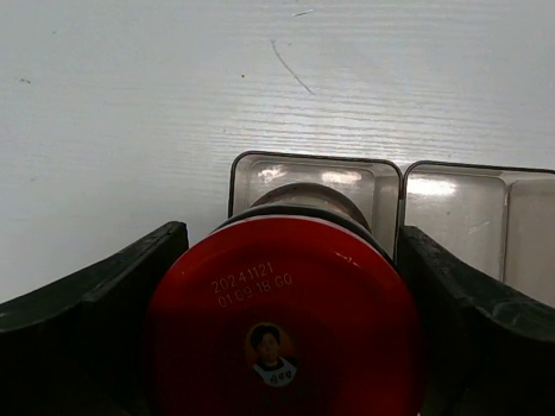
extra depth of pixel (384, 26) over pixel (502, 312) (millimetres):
188
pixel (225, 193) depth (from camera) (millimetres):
273
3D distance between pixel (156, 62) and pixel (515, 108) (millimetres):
213
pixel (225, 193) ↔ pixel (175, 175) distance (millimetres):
31
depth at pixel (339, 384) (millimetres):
100
